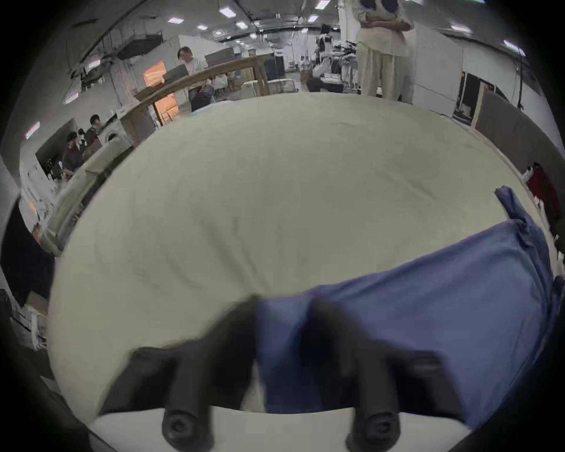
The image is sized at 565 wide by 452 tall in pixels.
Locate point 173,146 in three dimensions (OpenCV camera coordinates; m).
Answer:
(-0.315, -0.231, 0.378)

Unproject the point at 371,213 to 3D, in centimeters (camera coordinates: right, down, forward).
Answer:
(9.2, -1.3, 15.9)

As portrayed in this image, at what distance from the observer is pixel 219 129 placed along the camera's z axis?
374 millimetres

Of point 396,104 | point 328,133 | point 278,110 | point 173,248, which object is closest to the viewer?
point 173,248

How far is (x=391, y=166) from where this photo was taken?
20.6 cm

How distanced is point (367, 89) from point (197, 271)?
58.47 inches

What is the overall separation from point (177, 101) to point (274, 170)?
6738mm

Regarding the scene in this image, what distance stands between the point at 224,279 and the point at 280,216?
82mm

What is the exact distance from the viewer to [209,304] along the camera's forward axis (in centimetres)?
12.2

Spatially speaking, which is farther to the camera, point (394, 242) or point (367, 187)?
point (367, 187)

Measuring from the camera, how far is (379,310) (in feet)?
0.35

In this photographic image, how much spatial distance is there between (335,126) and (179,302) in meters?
0.39

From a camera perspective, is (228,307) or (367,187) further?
(367,187)

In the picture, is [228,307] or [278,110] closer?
[228,307]

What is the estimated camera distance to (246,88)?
1.91 meters

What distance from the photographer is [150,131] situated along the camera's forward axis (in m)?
1.55

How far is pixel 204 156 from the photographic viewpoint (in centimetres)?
28.4

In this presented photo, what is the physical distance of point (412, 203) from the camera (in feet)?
0.53

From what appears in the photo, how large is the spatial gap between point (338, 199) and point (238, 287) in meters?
0.13

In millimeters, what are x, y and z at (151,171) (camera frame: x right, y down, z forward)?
(-312, -130, 302)

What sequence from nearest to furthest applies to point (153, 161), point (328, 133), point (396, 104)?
point (328, 133)
point (153, 161)
point (396, 104)

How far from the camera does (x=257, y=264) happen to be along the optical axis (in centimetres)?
14.1

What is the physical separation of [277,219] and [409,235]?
13.6 centimetres
